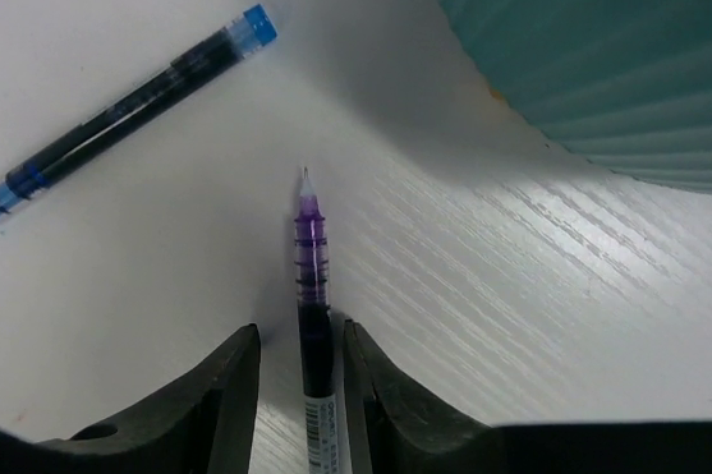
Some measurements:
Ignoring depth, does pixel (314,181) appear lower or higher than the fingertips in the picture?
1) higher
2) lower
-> 1) higher
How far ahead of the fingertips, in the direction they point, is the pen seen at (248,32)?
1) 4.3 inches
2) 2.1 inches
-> 2) 2.1 inches
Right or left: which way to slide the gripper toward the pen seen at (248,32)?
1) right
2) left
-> 2) left
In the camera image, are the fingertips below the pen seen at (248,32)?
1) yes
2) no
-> 1) yes
